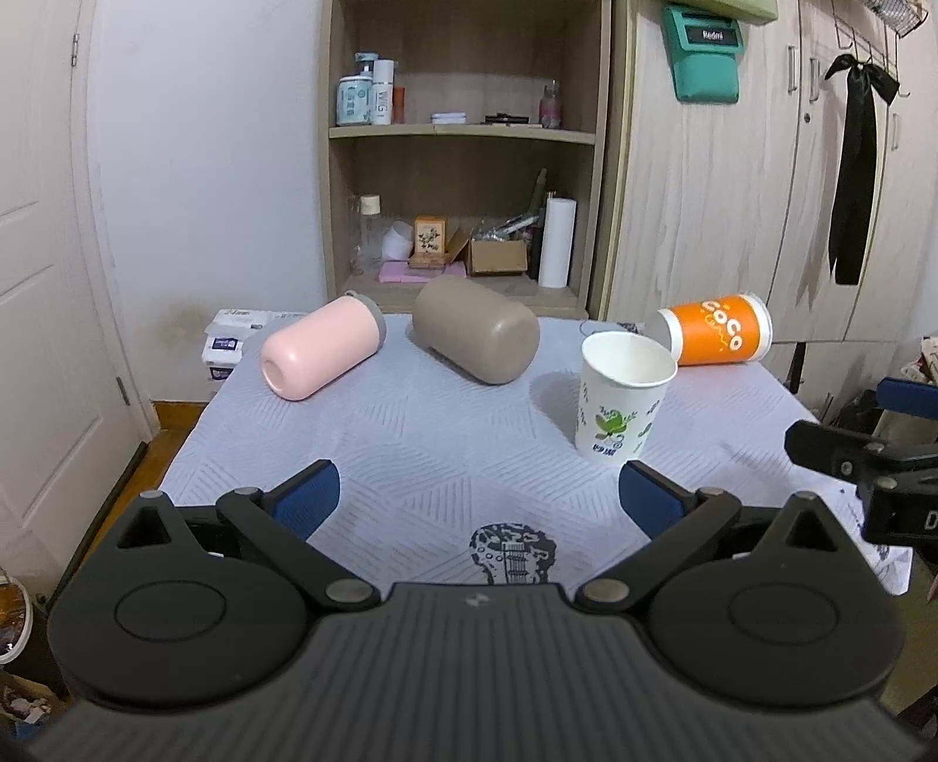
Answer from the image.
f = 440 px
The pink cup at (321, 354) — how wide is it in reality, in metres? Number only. 0.059
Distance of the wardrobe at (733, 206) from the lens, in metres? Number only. 0.656
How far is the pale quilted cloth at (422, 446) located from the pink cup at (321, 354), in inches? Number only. 4.4
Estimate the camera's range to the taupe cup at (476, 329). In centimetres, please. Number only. 35.0
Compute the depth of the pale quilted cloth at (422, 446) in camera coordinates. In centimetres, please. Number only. 30.2
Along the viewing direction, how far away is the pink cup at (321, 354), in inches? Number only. 13.1
